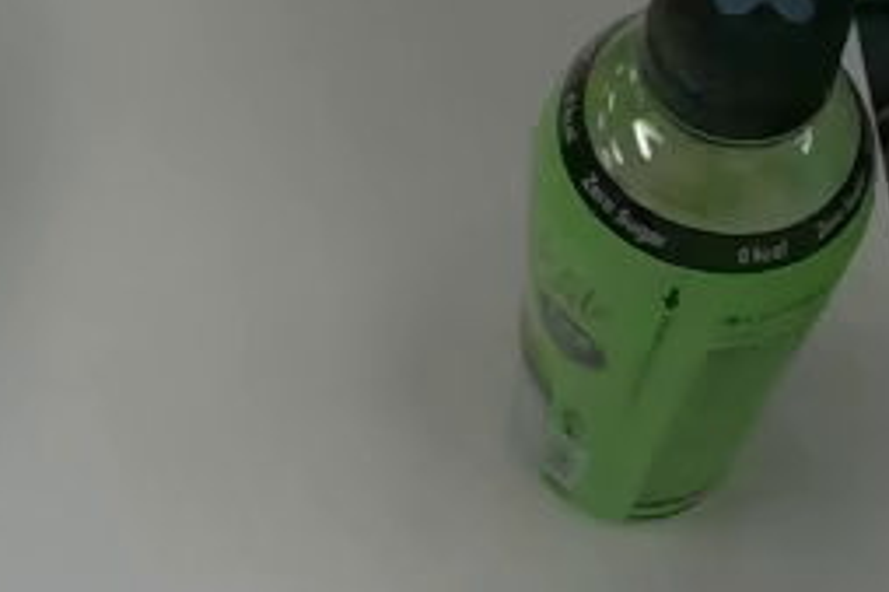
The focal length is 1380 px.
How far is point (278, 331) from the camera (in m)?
0.400
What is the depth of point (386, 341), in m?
0.398
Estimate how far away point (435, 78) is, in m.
0.443
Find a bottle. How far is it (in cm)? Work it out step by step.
Pixel: (694, 267)
Edges: (529, 206), (864, 224)
Span in pixels = sqrt((864 - 529)^2 + (224 - 206)^2) = 335 px
Actual span ≈ 6.0 cm
Depth = focal length * actual span / span in pixels = 1380 * 6.0 / 335 = 24.7 cm
